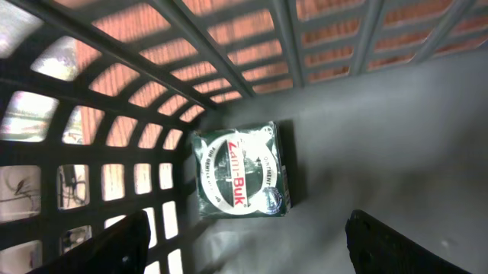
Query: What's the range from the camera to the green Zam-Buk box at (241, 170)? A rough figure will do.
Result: ~17 cm.
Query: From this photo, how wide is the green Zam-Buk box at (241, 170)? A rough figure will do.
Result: ~6 cm.
